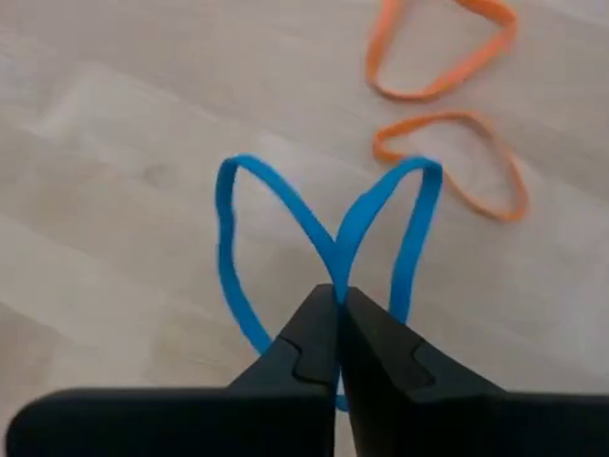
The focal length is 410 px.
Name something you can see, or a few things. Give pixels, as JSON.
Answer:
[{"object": "blue rubber band", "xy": [320, 241]}]

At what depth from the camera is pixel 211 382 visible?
20.5 centimetres

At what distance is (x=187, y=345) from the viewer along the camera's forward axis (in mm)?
207

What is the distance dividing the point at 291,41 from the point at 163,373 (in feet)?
0.58

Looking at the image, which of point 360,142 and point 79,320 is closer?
point 360,142

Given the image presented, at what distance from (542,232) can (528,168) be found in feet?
0.10

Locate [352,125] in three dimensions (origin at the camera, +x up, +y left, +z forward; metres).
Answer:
(0.048, -0.022, 0.192)

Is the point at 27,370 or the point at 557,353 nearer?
the point at 557,353

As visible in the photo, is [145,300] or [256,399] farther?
[145,300]

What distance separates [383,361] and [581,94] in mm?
172

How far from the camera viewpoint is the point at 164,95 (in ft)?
0.68

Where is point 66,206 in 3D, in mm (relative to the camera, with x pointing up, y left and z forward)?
(12, 126, 215)

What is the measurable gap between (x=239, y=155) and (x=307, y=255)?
0.194ft

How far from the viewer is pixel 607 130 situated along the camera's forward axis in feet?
0.57

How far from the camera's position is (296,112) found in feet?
0.64

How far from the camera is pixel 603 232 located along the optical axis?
0.18m

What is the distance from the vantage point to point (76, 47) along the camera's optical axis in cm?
21.2

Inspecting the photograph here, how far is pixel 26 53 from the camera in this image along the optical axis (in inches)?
8.52
